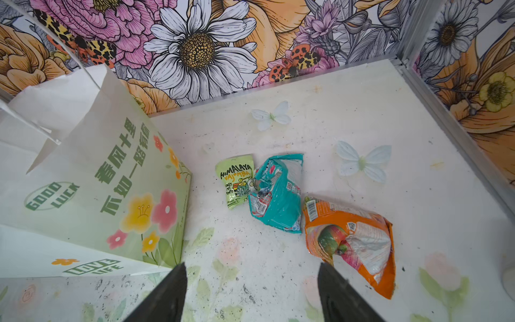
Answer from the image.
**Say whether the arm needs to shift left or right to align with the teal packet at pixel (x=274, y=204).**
Right

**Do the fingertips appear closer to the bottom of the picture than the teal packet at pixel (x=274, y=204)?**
Yes

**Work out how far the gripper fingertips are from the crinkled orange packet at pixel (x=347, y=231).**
206 mm

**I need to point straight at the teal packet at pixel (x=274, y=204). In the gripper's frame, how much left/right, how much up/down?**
41 mm right and 101 mm down

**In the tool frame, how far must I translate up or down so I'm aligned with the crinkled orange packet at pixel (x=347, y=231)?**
95 mm down

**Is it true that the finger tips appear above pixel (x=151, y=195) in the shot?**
No

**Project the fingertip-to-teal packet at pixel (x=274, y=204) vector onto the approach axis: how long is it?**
192 mm

